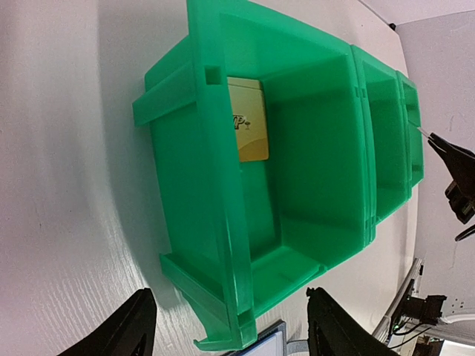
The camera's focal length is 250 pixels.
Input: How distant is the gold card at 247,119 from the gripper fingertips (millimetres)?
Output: 125 mm.
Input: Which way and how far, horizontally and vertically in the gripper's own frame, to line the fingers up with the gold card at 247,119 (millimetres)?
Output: Right: 12 mm, then up: 47 mm.
